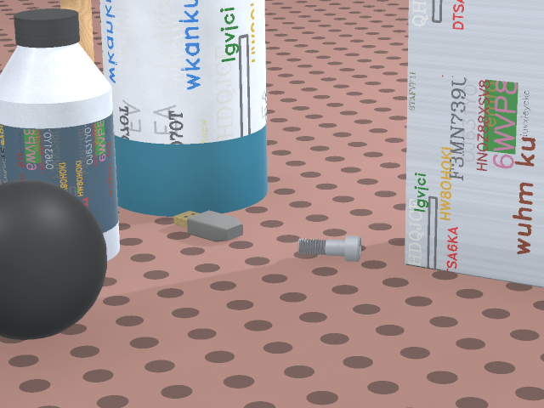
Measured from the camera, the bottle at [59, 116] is 642 millimetres away.
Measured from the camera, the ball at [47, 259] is 552 millimetres away.
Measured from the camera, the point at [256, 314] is 609 millimetres away.
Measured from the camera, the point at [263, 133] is 760 millimetres away.
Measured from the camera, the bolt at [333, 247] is 668 millimetres away.
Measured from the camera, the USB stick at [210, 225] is 699 millimetres away.
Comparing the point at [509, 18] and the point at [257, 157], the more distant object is the point at [257, 157].
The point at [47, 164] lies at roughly 648 millimetres from the camera.
